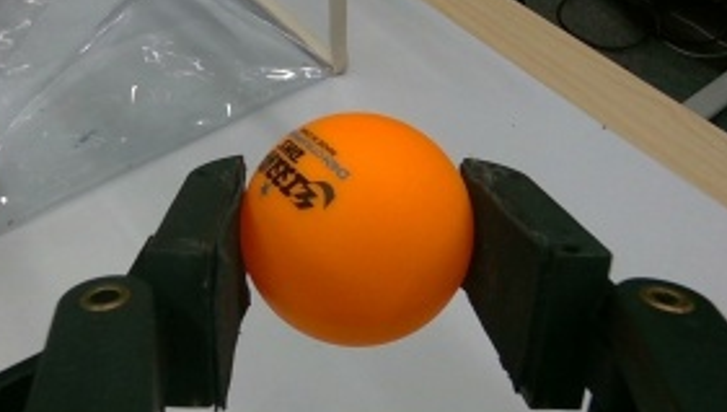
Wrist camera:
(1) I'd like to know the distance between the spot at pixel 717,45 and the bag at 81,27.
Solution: About 1.69 m apart.
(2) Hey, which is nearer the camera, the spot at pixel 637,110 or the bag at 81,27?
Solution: The bag at 81,27 is the nearer one.
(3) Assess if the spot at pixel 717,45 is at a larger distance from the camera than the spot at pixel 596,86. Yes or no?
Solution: yes
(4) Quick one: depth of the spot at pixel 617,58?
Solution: 1.51 m or so.
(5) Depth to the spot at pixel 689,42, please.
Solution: 1.58 m, roughly.
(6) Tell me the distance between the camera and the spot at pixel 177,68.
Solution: Maybe 0.34 m.
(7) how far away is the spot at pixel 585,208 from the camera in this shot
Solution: The depth is 0.32 m.
